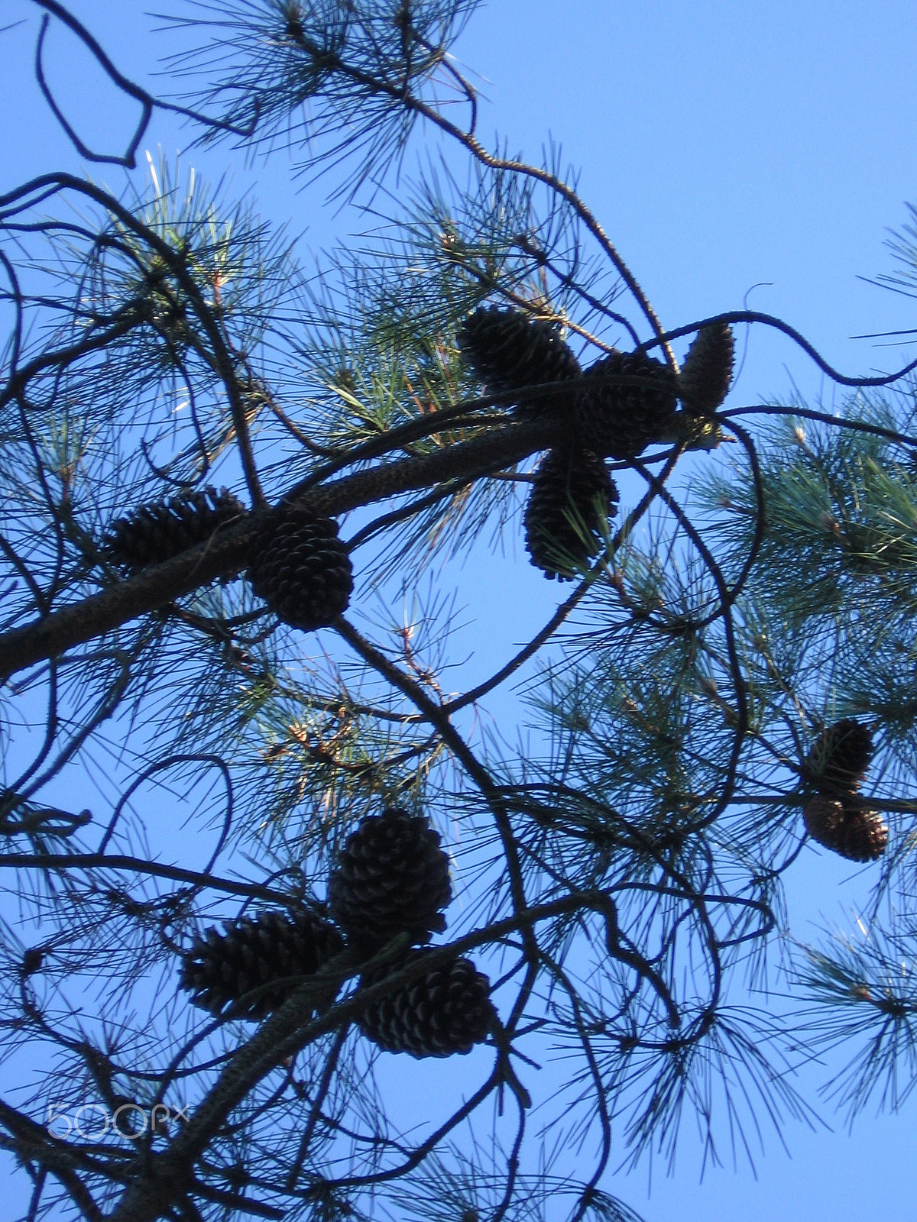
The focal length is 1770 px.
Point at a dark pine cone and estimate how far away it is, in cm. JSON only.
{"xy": [257, 962], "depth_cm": 107.5}
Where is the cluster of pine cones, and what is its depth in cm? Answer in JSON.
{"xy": [362, 922], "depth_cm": 109.8}
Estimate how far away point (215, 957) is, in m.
1.068
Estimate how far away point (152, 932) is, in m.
1.224
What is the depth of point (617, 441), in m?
1.236
